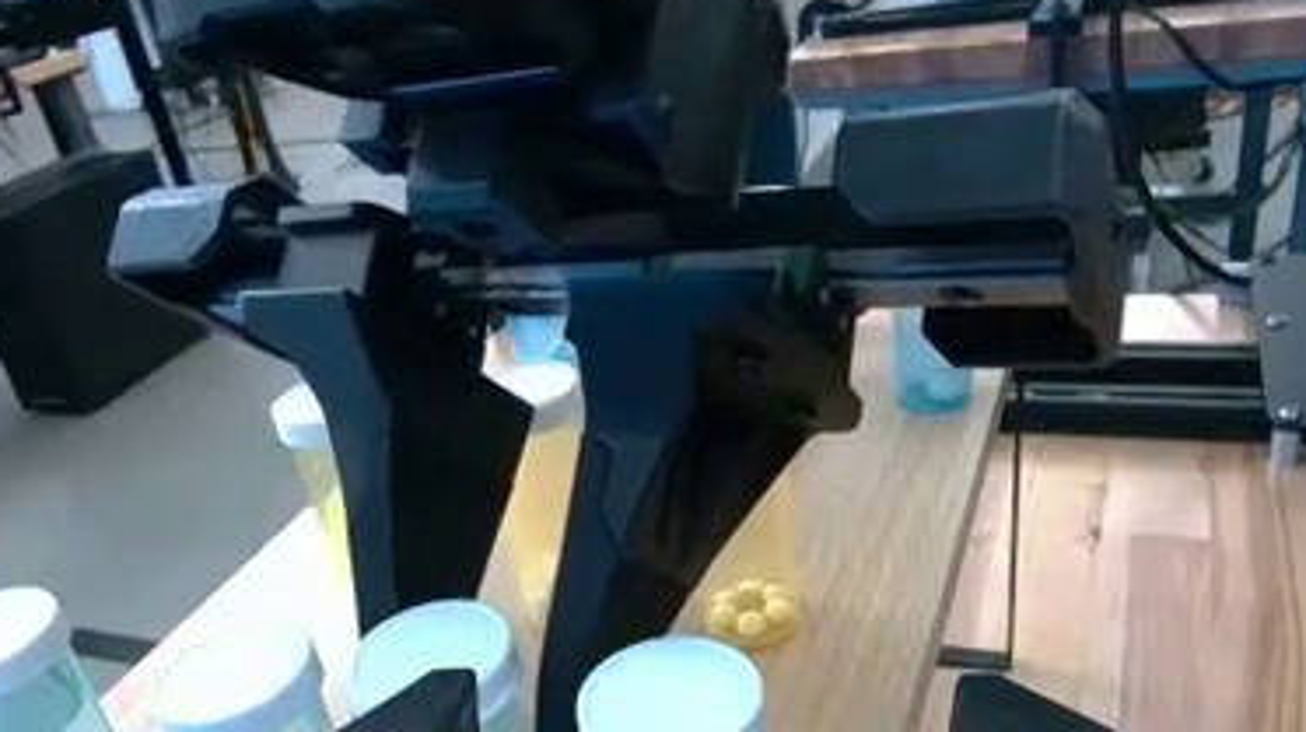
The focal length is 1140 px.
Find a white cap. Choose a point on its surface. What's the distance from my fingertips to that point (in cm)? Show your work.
Where the fingertips would meet: pixel (739, 730), depth ~ 11.0 cm
White cap: pixel (670, 695), depth ~ 15.8 cm
Ahead = object depth - fingertip depth = 15.8 - 11.0 = 4.8 cm
Right of the fingertips ~ -0.5 cm
Down from the fingertips ~ 0.4 cm
Total distance = sqrt(ahead**2 + right**2 + down**2) = sqrt(4.8**2 + (-0.5)**2 + 0.4**2) = 4.8 cm
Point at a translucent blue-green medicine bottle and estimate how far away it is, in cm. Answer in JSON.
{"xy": [453, 632], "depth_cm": 17.9}
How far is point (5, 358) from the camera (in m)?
3.016
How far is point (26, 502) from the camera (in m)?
2.606
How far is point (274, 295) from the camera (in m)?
0.212
